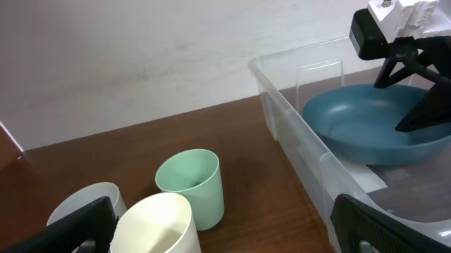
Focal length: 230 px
Input: Which direction, left or right, would the outer cup at column 156, row 229 travel in this view if relocated farther from the gripper on the same side? Format: JSON
Output: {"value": "left"}
Input: If pixel rows were numbered from the bottom of the photo upward, which of the outer cup at column 156, row 229 or the green cup at column 188, row 173 would sit on a lower-numbered row? Format: JSON
Output: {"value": "the outer cup"}
